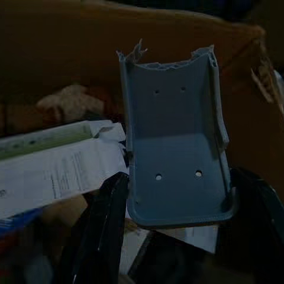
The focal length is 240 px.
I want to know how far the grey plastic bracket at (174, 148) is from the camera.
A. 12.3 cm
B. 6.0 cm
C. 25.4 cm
A
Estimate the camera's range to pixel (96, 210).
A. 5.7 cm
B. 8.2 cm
B
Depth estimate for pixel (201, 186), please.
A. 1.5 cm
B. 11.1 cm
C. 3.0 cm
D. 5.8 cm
B
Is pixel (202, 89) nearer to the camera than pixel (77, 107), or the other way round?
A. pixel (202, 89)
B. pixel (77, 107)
A
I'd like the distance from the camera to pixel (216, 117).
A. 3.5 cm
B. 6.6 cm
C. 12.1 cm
C
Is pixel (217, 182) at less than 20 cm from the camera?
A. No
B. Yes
B
